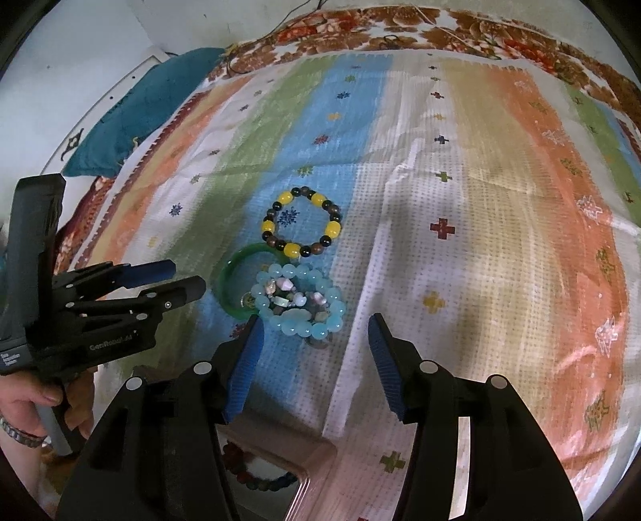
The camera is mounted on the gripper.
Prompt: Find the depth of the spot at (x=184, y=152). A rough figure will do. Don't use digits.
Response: fifteen inches

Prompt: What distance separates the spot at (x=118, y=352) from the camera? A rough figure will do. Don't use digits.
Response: three inches

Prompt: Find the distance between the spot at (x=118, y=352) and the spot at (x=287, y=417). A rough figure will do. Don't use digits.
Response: five inches

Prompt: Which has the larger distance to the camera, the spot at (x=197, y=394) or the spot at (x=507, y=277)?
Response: the spot at (x=507, y=277)

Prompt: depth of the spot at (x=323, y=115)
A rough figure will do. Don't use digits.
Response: twelve inches

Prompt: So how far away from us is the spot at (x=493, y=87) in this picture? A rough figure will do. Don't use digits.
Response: ten inches

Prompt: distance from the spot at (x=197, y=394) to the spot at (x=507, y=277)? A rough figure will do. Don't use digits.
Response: eight inches

